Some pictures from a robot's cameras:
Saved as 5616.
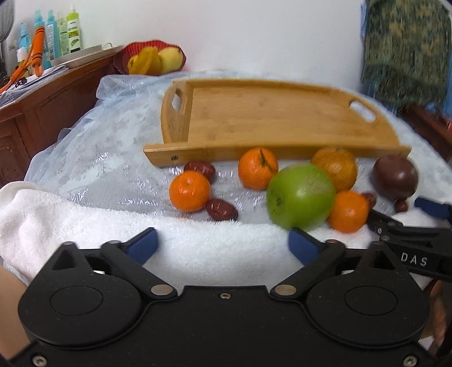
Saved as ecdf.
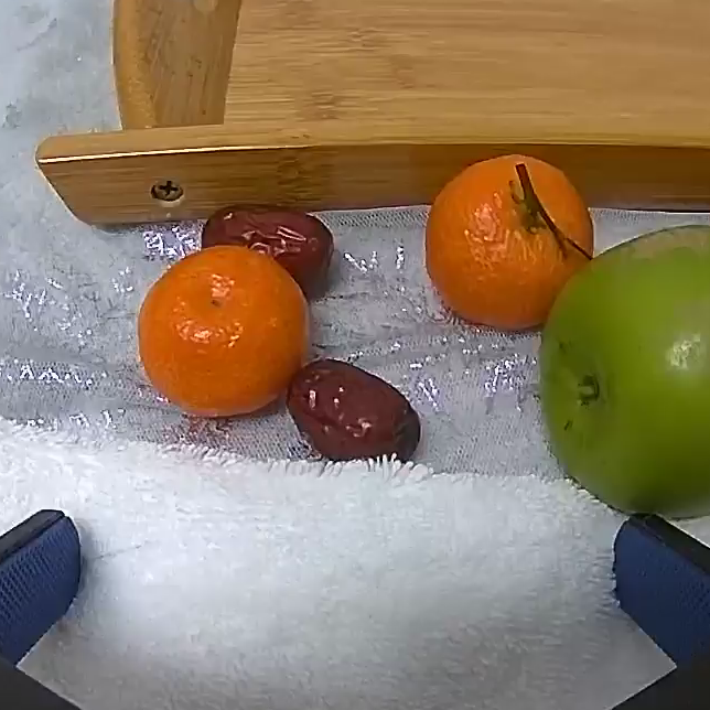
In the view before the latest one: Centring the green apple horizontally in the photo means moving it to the left.
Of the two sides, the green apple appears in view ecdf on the right.
